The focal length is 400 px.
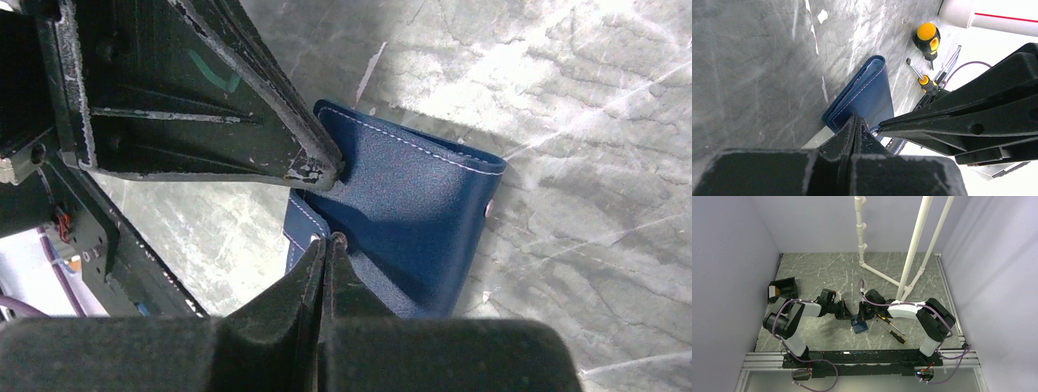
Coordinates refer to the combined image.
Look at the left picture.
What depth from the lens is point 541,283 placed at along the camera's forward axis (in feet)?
0.450

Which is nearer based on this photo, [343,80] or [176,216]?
[343,80]

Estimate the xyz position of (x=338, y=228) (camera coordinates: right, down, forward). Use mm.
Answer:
(-3, 13, 163)

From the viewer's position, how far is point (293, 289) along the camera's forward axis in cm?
9.5

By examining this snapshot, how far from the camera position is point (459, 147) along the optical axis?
0.133 metres

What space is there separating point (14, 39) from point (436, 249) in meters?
0.135

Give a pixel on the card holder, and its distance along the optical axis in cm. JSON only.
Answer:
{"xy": [415, 201], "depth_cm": 13.8}

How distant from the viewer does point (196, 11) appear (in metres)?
0.104

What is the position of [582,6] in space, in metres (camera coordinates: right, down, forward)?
(0.064, -0.051, 0.109)

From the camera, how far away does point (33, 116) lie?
11.4 cm

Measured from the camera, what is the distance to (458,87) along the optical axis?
134mm

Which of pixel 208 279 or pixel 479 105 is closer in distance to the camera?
pixel 479 105

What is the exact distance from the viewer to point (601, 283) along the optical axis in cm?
12.6

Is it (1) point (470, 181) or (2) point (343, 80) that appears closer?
(1) point (470, 181)

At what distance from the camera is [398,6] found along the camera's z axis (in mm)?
138

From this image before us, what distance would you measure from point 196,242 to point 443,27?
7.92 inches

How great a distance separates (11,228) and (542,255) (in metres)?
0.388
